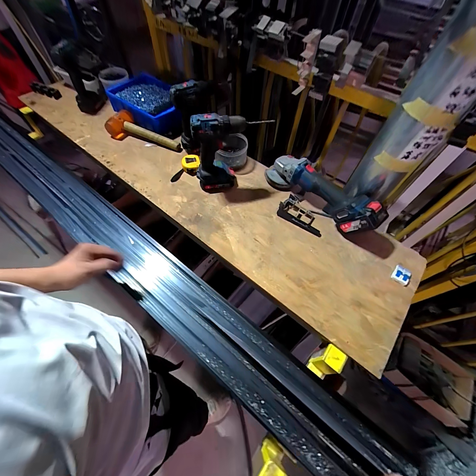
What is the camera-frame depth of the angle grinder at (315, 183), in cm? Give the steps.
Opposite edges: (272, 165), (377, 227)
Physical size across the line of sight ≈ 36.9 cm
Size in pixels = sqrt((377 - 272)^2 + (227 - 165)^2) = 122 px
Focal length ≈ 220 px
Depth = focal length * physical size / size in pixels = 220 * 36.9 / 122 = 66.5 cm
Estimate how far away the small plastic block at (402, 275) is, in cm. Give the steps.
Opposite edges: (392, 271), (410, 282)
Physical size across the line of sight ≈ 5.4 cm
Size in pixels = sqrt((410 - 392)^2 + (282 - 271)^2) = 21 px
Depth = focal length * physical size / size in pixels = 220 * 5.4 / 21 = 56.6 cm
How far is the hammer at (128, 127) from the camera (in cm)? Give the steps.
Opposite edges: (115, 113), (179, 152)
Physical size across the line of sight ≈ 27.9 cm
Size in pixels = sqrt((179 - 115)^2 + (152 - 113)^2) = 75 px
Depth = focal length * physical size / size in pixels = 220 * 27.9 / 75 = 81.8 cm
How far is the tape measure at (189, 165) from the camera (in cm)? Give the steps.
Opposite edges: (192, 154), (192, 175)
Physical size across the line of sight ≈ 7.5 cm
Size in pixels = 175 - 154 = 21 px
Depth = focal length * physical size / size in pixels = 220 * 7.5 / 21 = 78.6 cm
